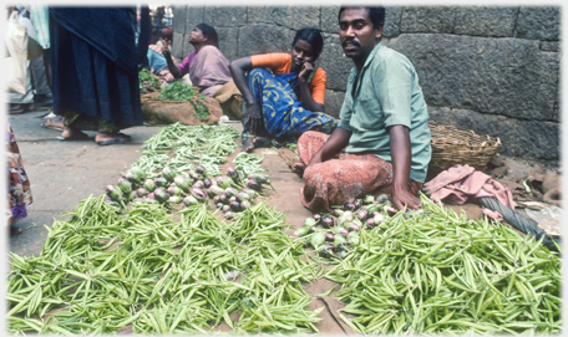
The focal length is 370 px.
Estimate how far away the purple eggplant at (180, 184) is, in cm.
278.7
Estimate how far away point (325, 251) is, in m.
2.070
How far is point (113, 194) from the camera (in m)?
2.535
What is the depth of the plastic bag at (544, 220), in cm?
276.0
